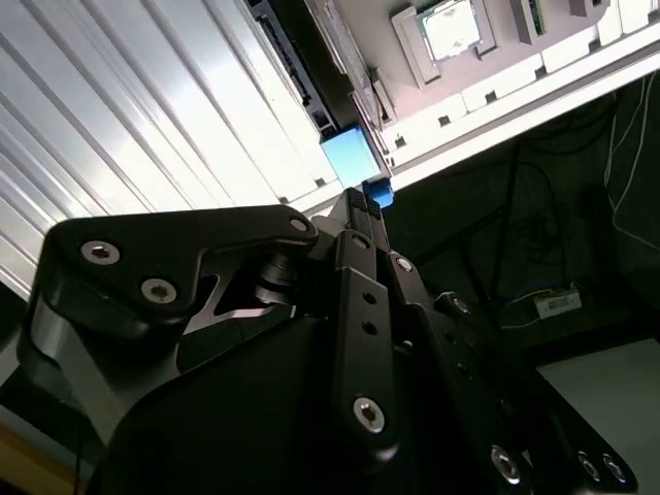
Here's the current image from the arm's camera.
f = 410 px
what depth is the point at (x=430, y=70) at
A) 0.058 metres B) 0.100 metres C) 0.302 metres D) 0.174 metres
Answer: C) 0.302 metres
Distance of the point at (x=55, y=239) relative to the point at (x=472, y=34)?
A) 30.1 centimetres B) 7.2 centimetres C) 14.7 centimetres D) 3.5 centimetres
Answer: A) 30.1 centimetres
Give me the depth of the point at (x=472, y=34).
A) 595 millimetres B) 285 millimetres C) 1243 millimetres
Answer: B) 285 millimetres
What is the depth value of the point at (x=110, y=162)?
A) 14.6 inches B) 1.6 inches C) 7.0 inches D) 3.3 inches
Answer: A) 14.6 inches
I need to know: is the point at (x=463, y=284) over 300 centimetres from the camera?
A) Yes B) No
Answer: B) No
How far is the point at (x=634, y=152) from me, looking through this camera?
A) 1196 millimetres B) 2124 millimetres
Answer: A) 1196 millimetres
